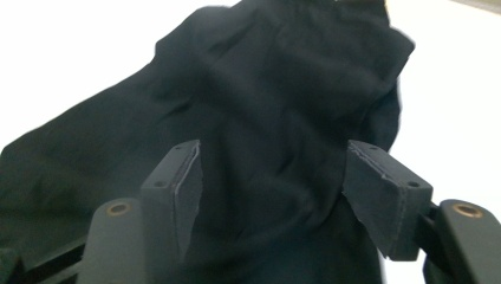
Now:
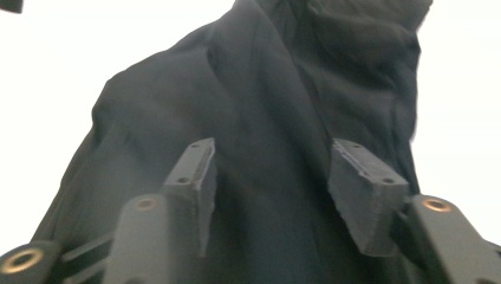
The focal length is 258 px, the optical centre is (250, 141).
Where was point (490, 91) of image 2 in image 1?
[472, 152]
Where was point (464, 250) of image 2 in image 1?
on the gripper
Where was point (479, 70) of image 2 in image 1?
[462, 125]
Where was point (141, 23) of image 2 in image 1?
[103, 49]
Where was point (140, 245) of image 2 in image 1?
on the gripper
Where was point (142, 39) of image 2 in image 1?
[101, 70]
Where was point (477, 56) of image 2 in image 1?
[461, 107]
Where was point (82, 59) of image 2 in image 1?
[30, 92]
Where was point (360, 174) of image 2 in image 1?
on the gripper
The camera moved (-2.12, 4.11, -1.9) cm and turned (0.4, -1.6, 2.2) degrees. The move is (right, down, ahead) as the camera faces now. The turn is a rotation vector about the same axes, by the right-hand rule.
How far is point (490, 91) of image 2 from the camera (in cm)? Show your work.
In image 1: (472, 152)
Lens distortion: small
Without the rotation = (472, 152) rotated by (-0.4, 1.6, -2.2) degrees = (485, 145)
Shift in y = 145 − 91 = 54 px
Pixels from centre = 145 − 141 = 4 px
Depth = (focal length × move down − pixels from centre × move ahead) ÷ shift = (258 × 4.11 − 4 × (-1.9)) ÷ 54 = (1060.38 − (-7.6)) ÷ 54 = 1067.98 ÷ 54 = 19.8 cm
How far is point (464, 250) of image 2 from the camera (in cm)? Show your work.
In image 1: it moves with the camera, so can't triangulate
Depth by eye ≈ 5.1 cm
